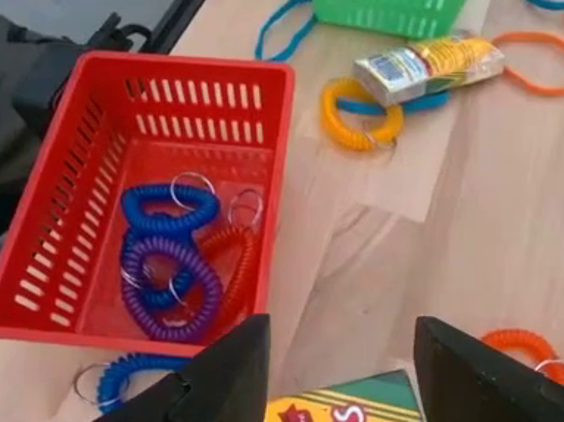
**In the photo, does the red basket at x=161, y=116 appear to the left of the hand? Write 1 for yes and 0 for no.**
1

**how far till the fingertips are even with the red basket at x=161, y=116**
19.0 cm

